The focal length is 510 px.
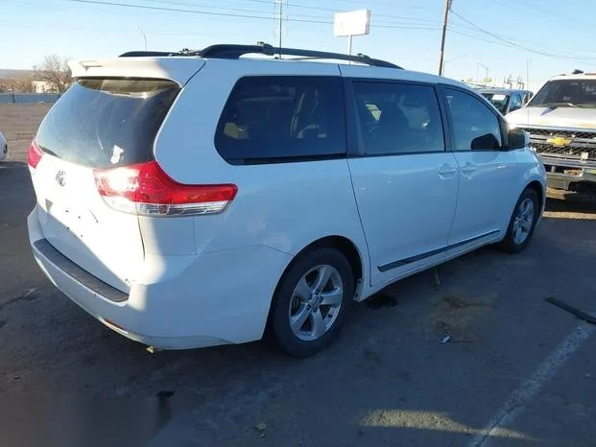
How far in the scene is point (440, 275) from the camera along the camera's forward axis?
496cm

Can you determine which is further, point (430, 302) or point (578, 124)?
point (578, 124)

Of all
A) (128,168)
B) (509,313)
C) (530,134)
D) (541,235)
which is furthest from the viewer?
(530,134)

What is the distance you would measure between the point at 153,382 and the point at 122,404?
23cm

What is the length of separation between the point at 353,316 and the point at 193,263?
182 cm

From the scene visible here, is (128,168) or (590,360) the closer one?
(128,168)

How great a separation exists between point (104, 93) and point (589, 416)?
333 centimetres

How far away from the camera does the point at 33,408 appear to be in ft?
9.23

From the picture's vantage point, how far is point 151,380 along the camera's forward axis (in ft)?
10.1

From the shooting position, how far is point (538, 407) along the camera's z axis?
2943 mm

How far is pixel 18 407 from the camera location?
281cm

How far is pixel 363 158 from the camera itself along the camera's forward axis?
3.43 m

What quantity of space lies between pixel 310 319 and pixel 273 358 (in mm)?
355

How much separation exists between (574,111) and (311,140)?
6.67 m

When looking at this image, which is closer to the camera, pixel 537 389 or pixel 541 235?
pixel 537 389

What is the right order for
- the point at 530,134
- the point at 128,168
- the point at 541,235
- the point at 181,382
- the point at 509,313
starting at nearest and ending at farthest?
the point at 128,168, the point at 181,382, the point at 509,313, the point at 541,235, the point at 530,134

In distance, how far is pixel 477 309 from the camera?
423cm

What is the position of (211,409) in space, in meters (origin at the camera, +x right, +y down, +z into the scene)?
(-0.48, 1.04, 2.85)

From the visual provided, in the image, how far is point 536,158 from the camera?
5.69 metres

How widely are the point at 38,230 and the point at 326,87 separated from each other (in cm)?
216

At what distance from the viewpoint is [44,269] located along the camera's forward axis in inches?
130

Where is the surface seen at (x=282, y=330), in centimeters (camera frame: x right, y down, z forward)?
(-9, 66, 314)

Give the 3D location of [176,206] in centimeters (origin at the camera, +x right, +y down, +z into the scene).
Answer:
(-60, -8, 249)
